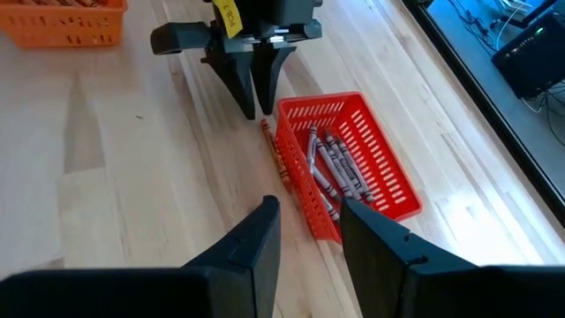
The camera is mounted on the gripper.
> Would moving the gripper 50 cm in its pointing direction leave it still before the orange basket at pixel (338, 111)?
No
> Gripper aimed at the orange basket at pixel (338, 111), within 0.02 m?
No
